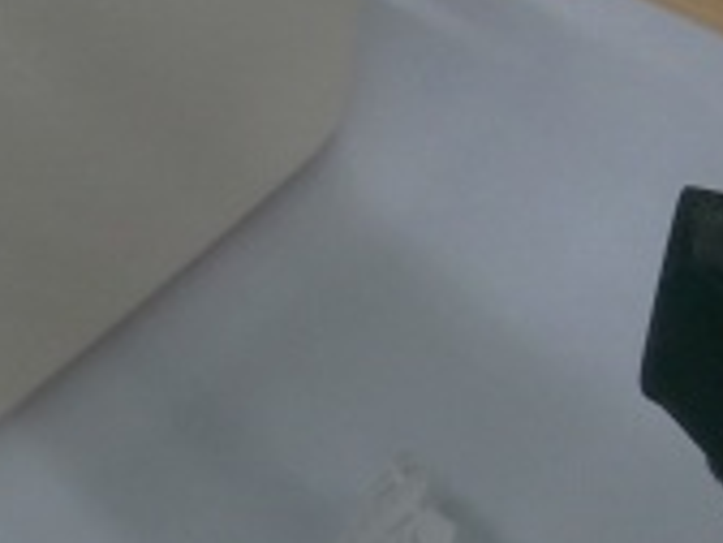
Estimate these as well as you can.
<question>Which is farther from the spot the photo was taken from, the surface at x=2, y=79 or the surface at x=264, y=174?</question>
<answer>The surface at x=264, y=174 is the more distant one.</answer>
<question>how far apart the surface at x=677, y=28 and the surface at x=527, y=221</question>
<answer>The distance is about 0.100 metres.</answer>
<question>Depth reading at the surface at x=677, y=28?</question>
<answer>That's 0.336 metres.</answer>
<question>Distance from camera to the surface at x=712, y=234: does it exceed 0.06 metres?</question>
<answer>yep</answer>
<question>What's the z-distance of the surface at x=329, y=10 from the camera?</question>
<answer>Estimated at 0.231 metres.</answer>
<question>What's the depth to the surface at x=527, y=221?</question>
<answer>The surface at x=527, y=221 sits about 0.290 metres away.</answer>
